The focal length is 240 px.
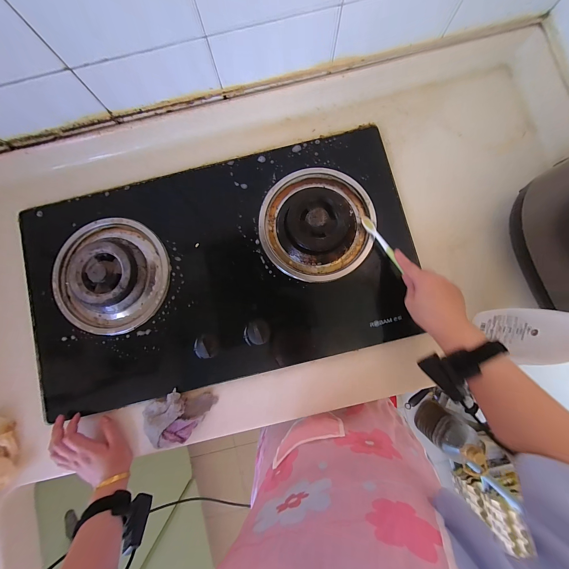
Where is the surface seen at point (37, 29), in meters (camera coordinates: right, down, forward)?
(-0.312, -0.323, 0.303)

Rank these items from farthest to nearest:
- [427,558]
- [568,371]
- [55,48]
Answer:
1. [568,371]
2. [55,48]
3. [427,558]

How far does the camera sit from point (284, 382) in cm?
44.3

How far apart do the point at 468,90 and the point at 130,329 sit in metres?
0.825

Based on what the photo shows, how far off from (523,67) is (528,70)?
1.2 centimetres

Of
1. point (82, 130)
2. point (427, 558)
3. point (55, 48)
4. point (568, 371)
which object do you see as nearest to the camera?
point (427, 558)

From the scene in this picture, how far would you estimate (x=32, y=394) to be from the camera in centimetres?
46.1

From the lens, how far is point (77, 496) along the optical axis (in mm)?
545

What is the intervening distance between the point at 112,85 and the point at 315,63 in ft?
1.131

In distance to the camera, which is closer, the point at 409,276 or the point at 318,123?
the point at 409,276

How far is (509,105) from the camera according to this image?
488 mm

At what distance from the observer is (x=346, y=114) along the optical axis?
0.497 m

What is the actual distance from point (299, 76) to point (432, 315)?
0.476 metres

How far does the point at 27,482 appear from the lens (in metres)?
0.448

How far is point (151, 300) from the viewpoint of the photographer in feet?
1.508

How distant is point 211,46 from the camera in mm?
364

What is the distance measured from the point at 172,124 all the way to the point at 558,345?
0.710 metres

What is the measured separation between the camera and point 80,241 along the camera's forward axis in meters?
0.477

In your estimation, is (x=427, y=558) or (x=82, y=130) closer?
(x=427, y=558)

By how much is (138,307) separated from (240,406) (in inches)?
10.66

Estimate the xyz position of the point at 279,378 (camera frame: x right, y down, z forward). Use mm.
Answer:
(-10, 175, 444)

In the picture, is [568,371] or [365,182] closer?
[365,182]

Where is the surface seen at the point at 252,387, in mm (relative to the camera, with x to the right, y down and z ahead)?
(-59, 190, 442)
